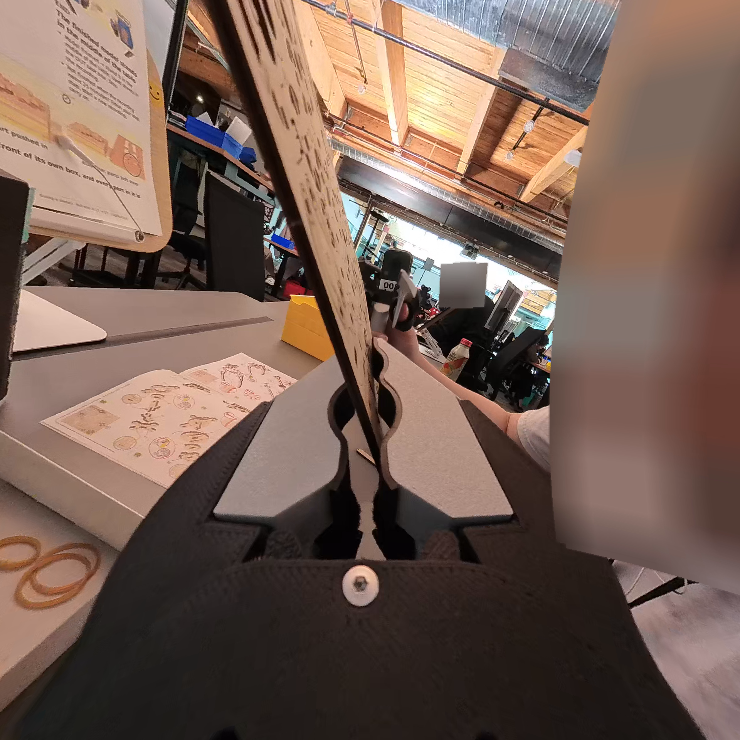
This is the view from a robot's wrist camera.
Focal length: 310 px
[request] From the open instruction booklet seen at (172, 412), how far is the surface at (321, 539), in metres? Leave out the unit.
[reply] 0.19
[request] How big is the depth gap between the grey table seen at (160, 316) and the open instruction booklet seen at (172, 412), in metres? Leave out the unit.
[reply] 0.23
[request] What's the as-the-crow-flies distance from the surface at (572, 9) to the grey table seen at (160, 316), in metres? Leave out the unit.
[reply] 2.76
[request] Can you tell how far the surface at (283, 74) is from the camera, in metres? Leave out the unit.
[reply] 0.06
[request] Find the real distance, not the image one, between the surface at (459, 41) and the surface at (463, 54). Answer in metres. Leave out the unit.
[reply] 0.15
[request] Could you estimate how far the surface at (459, 41) is from the camera, in metres? Leave out the unit.
[reply] 3.37
